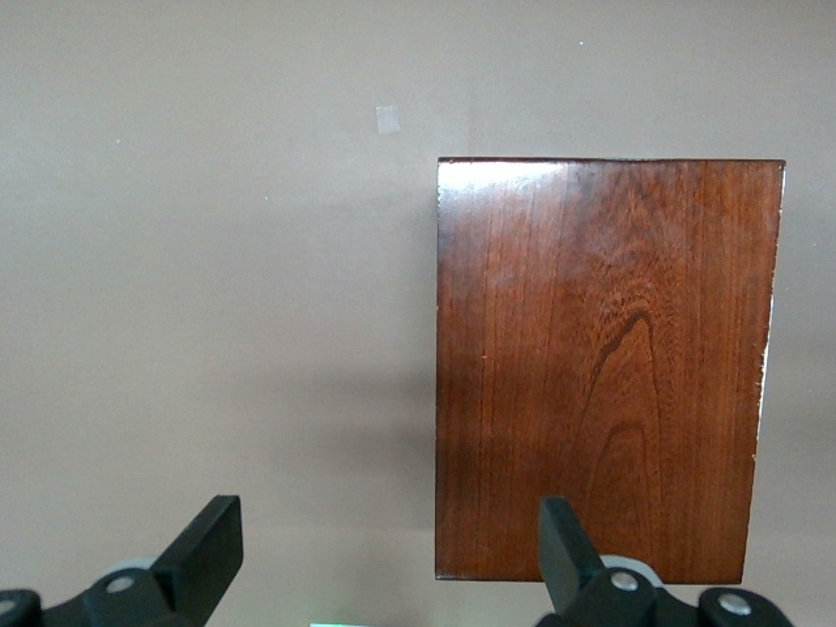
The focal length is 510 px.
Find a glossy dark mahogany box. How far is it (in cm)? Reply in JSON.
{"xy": [605, 286], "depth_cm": 38.3}
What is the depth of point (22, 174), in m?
0.59
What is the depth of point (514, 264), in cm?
38.3
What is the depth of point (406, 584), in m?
0.65
